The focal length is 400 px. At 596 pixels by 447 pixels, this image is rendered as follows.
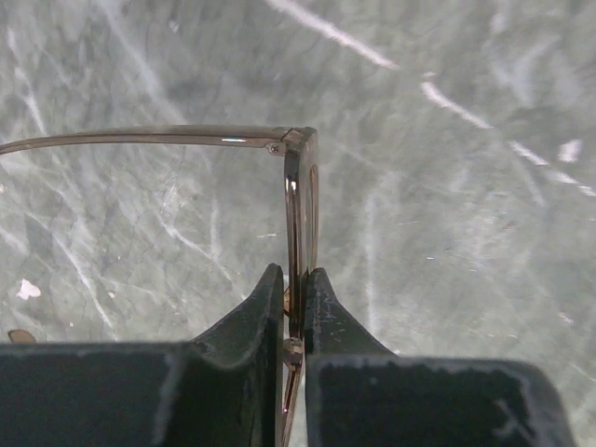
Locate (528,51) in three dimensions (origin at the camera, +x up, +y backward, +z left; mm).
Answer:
(63, -143, -85)

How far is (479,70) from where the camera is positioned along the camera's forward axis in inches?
5.82

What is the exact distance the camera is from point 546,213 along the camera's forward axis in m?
0.160

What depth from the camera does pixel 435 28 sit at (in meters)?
0.146

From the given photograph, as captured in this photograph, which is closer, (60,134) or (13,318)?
(60,134)

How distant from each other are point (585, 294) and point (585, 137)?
2.72 inches

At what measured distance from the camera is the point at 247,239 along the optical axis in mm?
185

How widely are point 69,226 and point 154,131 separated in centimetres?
6.7

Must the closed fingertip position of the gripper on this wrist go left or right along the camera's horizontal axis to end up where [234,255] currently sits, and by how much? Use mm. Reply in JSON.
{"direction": "left", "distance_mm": 31}

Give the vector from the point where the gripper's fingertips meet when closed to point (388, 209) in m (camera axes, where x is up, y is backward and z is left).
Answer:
(0.024, -0.021, -0.038)

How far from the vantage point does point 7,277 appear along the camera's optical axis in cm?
21.2

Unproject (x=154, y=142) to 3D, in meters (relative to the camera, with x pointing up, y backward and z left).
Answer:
(0.035, -0.176, 0.062)

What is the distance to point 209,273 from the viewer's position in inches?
7.61

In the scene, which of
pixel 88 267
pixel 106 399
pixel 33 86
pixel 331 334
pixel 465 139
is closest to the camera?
pixel 106 399

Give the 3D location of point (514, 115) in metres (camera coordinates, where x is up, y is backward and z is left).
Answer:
(0.042, -0.151, -0.084)

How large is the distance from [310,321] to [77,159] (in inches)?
5.80

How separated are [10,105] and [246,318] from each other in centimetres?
16.1

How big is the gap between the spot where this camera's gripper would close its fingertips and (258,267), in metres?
0.044

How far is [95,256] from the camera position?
0.200 metres

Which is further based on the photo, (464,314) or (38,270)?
(38,270)

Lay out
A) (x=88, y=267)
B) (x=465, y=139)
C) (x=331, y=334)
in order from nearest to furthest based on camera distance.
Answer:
(x=331, y=334)
(x=465, y=139)
(x=88, y=267)

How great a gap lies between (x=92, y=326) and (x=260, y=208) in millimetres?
115

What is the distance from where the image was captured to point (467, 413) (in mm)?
30

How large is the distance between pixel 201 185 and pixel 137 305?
7.4 centimetres

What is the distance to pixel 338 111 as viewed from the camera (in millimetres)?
161

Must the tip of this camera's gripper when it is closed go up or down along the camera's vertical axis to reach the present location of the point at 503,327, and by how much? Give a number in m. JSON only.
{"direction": "down", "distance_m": 0.029}

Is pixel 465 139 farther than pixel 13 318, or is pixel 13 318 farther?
pixel 13 318
